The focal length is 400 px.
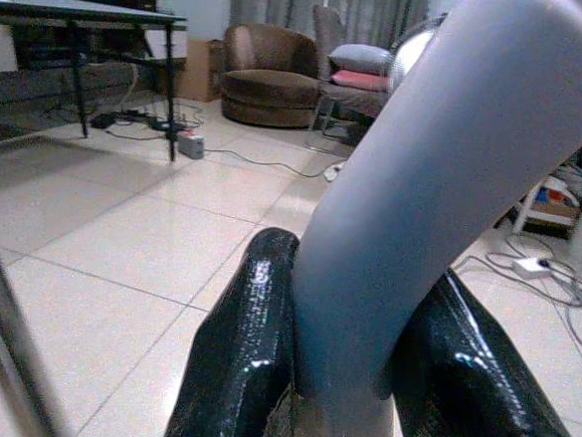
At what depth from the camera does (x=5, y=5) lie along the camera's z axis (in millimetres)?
981

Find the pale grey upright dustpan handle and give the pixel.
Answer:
[450,173]

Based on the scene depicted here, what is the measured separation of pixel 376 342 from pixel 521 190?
0.110ft

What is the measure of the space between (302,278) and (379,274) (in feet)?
0.044

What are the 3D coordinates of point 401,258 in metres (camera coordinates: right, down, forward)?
(0.017, 0.006, 0.060)

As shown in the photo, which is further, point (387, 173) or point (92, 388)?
point (92, 388)

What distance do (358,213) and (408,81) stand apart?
0.022 m

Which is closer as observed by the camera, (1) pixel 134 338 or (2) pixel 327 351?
(2) pixel 327 351

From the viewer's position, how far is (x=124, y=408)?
0.789 m

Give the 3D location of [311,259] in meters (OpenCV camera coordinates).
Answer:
(0.003, 0.007, 0.067)

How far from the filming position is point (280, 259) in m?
0.074

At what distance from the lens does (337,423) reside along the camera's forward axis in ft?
0.255

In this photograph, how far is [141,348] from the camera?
90.2 cm

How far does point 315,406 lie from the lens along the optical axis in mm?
76

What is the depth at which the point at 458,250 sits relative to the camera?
6.1 cm

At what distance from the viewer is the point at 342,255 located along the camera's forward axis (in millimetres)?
62

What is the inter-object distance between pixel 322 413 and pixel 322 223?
0.038 m
